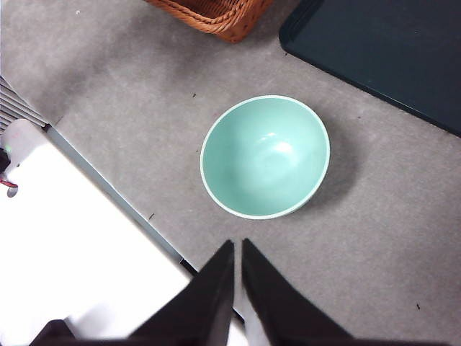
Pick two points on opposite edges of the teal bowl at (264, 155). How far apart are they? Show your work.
True span ~ 11.3 cm
Edge pixels: (200, 157), (328, 157)
Apparent span = 328 - 200 = 128 px
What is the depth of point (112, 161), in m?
0.416
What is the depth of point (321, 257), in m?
0.303
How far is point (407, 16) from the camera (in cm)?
35.1
